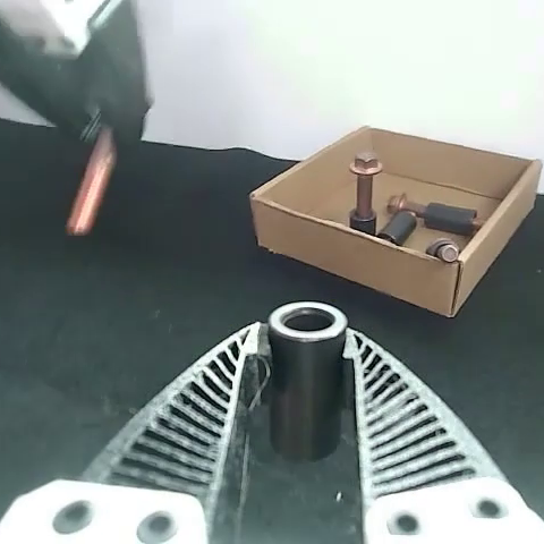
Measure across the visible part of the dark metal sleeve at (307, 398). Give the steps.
Physical size ≈ 4.0 cm
Edge pixels: (307, 302), (307, 460)
Size in pixels = 460 - 302 = 158 px
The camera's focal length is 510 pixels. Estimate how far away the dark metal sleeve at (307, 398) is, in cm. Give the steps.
Distance = focal length * physical size / size in pixels = 510 * 4.0 / 158 = 12.9 cm
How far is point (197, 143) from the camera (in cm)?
53.0
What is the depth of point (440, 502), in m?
0.077
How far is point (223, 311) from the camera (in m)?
0.316
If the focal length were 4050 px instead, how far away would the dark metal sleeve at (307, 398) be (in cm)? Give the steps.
Distance = focal length * physical size / size in pixels = 4050 * 4.0 / 158 = 102.5 cm
